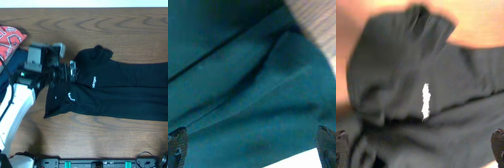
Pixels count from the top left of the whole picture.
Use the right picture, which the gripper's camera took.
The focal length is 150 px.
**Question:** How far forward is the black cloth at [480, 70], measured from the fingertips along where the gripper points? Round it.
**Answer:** Approximately 0.27 m

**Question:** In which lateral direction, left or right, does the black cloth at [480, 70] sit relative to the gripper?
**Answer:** Right

